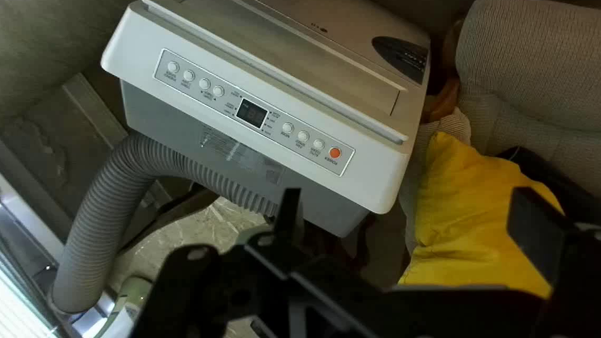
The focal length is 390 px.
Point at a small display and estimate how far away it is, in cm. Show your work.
Pixel: (251, 112)
Endpoints: (239, 107), (263, 119)
Size in the image = √((263 − 239)² + (119 − 107)²) = 27 px
Real size ≈ 3.9 cm
Depth = focal length × real size / size in the image = 390 × 3.9 / 27 = 56.3 cm
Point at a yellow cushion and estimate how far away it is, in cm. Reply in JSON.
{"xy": [470, 211], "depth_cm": 64.7}
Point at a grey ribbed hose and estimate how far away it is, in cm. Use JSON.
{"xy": [96, 243], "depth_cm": 106.1}
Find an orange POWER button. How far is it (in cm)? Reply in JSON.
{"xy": [334, 152], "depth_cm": 56.5}
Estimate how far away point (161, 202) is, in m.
1.737
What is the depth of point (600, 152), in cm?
85.8
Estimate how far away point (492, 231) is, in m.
0.625
